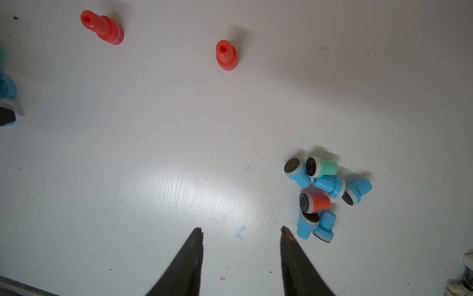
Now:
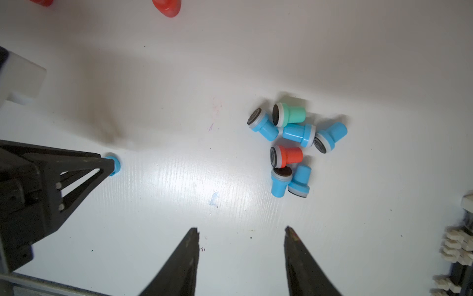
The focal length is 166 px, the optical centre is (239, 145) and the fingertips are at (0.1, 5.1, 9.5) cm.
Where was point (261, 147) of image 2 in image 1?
[291, 191]
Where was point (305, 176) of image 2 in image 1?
[330, 223]
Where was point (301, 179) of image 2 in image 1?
[326, 225]
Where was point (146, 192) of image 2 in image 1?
[176, 219]
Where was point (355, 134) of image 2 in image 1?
[378, 189]
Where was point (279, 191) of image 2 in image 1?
[304, 233]
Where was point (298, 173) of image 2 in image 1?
[324, 219]
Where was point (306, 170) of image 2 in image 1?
[331, 217]
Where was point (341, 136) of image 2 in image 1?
[366, 191]
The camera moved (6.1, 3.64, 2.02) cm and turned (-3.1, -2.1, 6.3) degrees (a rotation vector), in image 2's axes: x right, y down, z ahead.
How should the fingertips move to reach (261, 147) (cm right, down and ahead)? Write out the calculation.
Match in image 1: (291, 191)
Lens distortion: small
With the camera's turn undone = (291, 191) rotated by (3.1, 2.1, -6.3) degrees = (301, 176)
Disparity in x = 301 - 261 = 40 px
Pixels from centre = 301 - 239 = 62 px
Depth = (focal length · move right - pixels from centre · move ahead) / disparity = (166 · 6.1 - 62 · 2.02) / 40 = (1012.6 - 125.24) / 40 = 887.36 / 40 = 22.2 cm
Right of the camera = (x - centre x) · depth / focal length = (261 - 239) · 22.2 / 166 = 2.9 cm
Down from the camera = (y - centre y) · depth / focal length = (147 - 145) · 22.2 / 166 = 0.3 cm
Offset = (right, down, depth) - fingertips = (2.9, 0.3, 22.2) - (0.1, 5.1, 9.5) = (2.8, -4.8, 12.7) cm
Between the fingers? no
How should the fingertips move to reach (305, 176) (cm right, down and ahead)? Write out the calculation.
Match in image 1: (330, 223)
Lens distortion: small
With the camera's turn undone = (330, 223) rotated by (3.1, 2.1, -6.3) degrees = (344, 203)
Disparity in x = 344 - 305 = 39 px
Pixels from centre = 344 - 239 = 105 px
Depth = (focal length · move right - pixels from centre · move ahead) / disparity = (166 · 6.1 - 105 · 2.02) / 39 = (1012.6 - 212.1) / 39 = 800.5 / 39 = 20.5 cm
Right of the camera ≈ 8.2 cm
Down from the camera ≈ 3.6 cm
Offset = (right, down, depth) - fingertips = (8.2, 3.6, 20.5) - (0.1, 5.1, 9.5) = (8.1, -1.5, 11.0) cm
Between the fingers? no
